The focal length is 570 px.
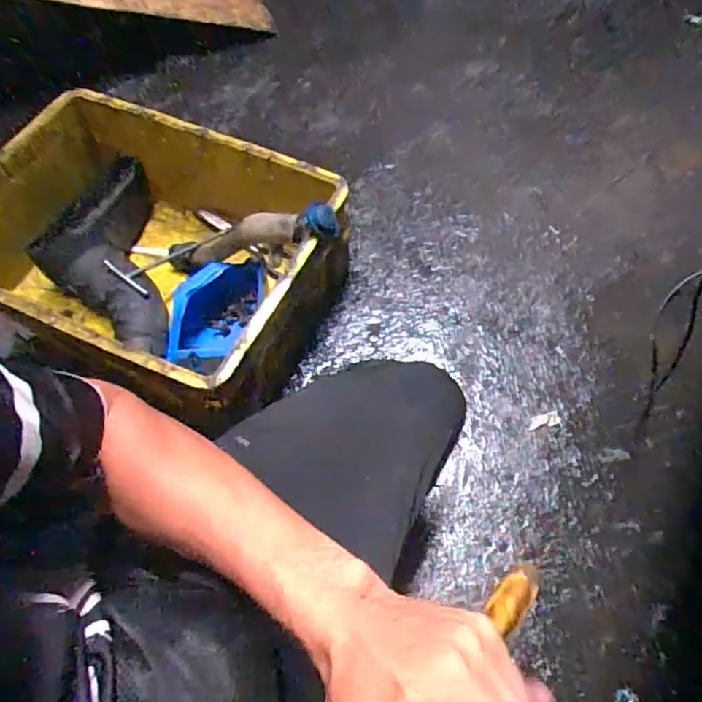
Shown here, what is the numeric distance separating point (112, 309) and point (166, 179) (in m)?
0.32

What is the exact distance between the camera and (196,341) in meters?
1.01

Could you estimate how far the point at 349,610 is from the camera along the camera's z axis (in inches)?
12.35

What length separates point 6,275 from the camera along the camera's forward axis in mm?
1018

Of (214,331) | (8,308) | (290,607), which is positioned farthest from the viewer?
(214,331)

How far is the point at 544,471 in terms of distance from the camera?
2.930 ft

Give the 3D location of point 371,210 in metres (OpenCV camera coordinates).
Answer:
(0.046, -0.311, 1.261)

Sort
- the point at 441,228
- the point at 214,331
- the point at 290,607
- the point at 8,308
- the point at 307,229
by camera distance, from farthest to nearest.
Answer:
the point at 441,228
the point at 214,331
the point at 307,229
the point at 8,308
the point at 290,607

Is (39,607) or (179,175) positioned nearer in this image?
(39,607)

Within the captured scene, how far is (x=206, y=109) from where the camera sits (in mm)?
1341

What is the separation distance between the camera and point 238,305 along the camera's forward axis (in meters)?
1.01

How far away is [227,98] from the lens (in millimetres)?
1316

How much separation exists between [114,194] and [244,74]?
18.92 inches

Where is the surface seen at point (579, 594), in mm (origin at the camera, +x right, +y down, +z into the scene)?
(326, 347, 812)

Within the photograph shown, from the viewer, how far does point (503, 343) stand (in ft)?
3.33

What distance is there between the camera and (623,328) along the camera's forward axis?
102.4cm

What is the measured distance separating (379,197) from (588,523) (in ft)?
2.55

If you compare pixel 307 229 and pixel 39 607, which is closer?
pixel 39 607

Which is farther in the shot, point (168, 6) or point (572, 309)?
point (168, 6)

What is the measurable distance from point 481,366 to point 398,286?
8.91 inches

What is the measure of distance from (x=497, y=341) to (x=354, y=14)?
2.487 feet

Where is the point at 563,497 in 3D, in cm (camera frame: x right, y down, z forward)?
(32.5, 22.3, 86.9)

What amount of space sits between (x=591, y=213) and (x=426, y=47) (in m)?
0.52
